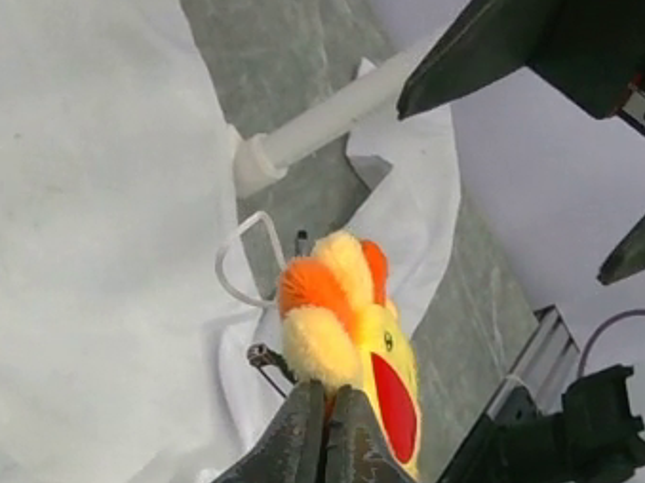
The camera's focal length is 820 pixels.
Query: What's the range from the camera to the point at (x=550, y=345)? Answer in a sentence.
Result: Measured from the camera, the point at (x=550, y=345) is 91.8 centimetres away.
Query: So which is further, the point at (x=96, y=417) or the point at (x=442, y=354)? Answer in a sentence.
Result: Given the point at (x=96, y=417) and the point at (x=442, y=354), the farther one from the lens is the point at (x=442, y=354).
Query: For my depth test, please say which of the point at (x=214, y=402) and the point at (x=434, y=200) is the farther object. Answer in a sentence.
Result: Depth comparison of the point at (x=214, y=402) and the point at (x=434, y=200): the farther is the point at (x=434, y=200).
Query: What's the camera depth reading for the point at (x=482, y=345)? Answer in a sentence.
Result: The estimated depth of the point at (x=482, y=345) from the camera is 80.0 centimetres.
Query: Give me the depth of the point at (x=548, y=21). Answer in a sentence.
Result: Looking through the camera, the point at (x=548, y=21) is about 29.9 centimetres away.
